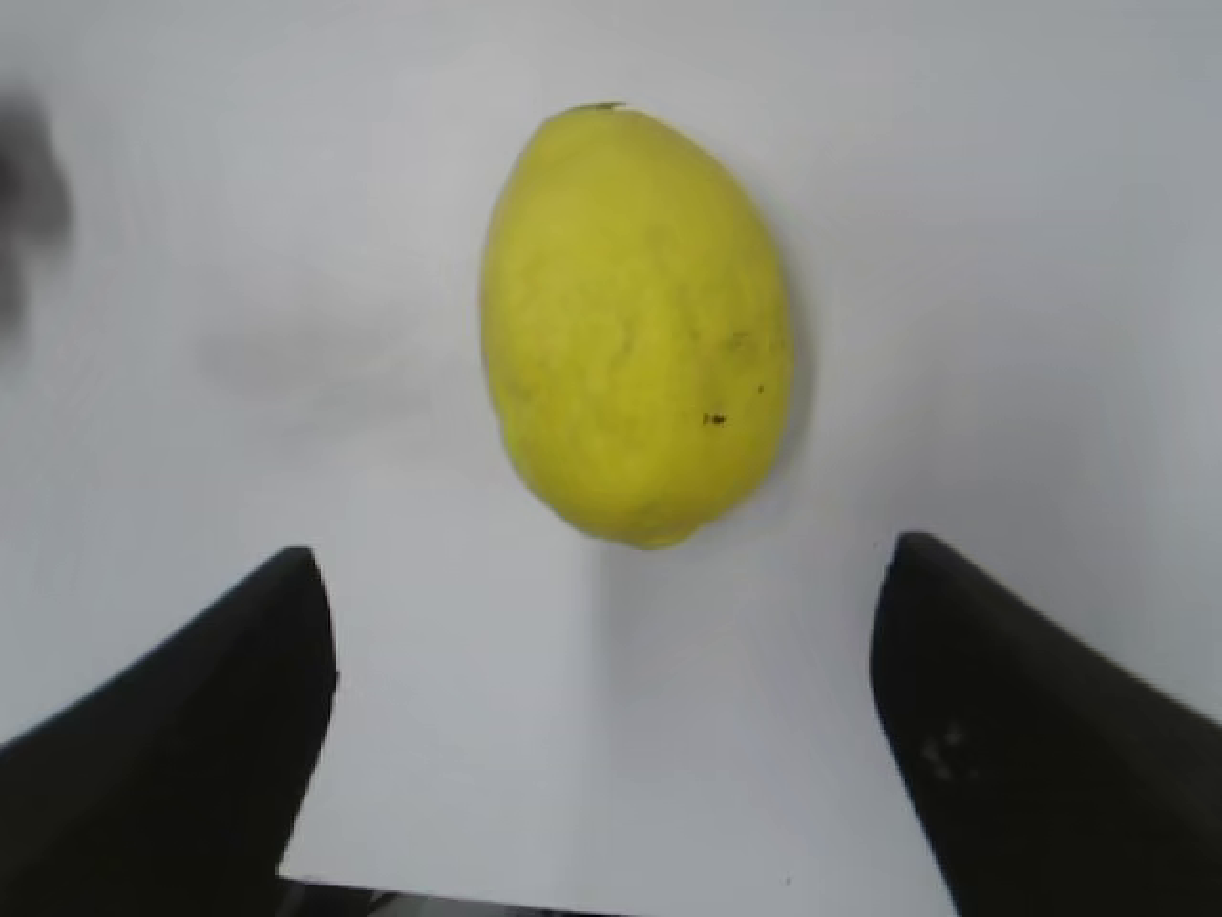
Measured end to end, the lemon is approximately 82 mm.
